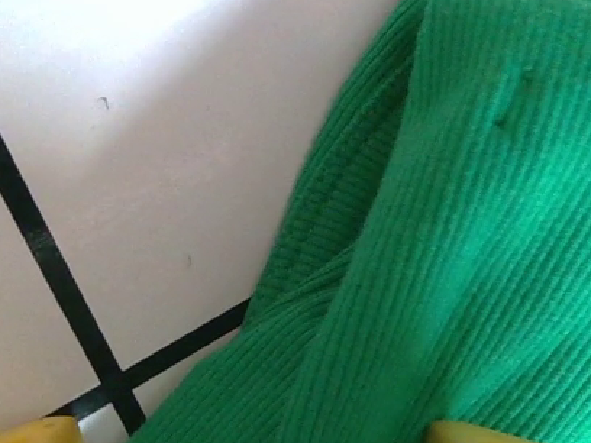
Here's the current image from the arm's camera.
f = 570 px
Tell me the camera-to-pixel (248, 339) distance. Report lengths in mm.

Somewhere near 98 mm.

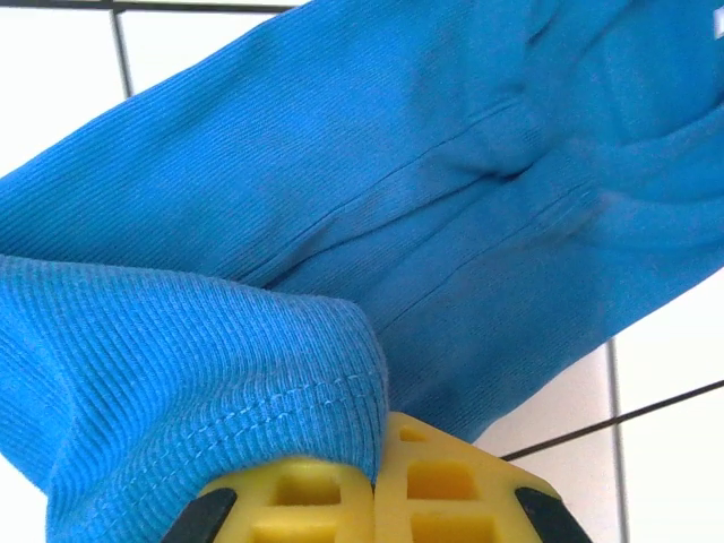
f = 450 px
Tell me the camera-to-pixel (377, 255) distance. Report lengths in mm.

Somewhere near 175 mm.

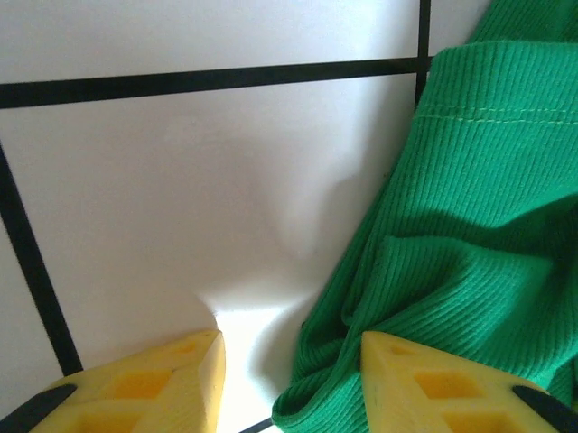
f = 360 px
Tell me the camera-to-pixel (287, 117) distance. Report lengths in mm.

Somewhere near 83 mm.

